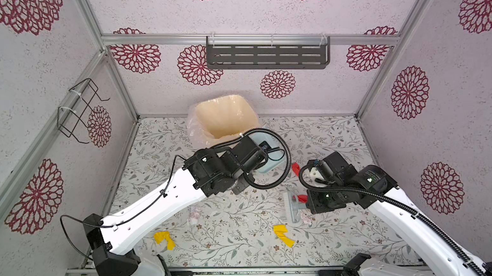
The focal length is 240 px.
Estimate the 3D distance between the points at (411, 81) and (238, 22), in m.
0.712
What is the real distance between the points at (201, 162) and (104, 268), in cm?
23.8
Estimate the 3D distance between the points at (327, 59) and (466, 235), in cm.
72.1
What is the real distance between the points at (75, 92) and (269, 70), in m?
0.764
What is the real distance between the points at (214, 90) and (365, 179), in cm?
83.6
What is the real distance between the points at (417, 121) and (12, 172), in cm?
129.0
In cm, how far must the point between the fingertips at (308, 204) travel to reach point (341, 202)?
17.0
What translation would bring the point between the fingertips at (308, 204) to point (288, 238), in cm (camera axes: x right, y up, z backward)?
-3.9, -15.1, -11.3
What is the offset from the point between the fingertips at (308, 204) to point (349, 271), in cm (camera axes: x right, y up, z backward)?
10.0, -17.5, 5.7
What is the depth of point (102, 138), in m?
0.994
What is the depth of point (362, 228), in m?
0.877
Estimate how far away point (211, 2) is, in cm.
85.1
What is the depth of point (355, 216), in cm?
90.9
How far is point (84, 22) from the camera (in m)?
0.865
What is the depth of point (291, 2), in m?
0.855
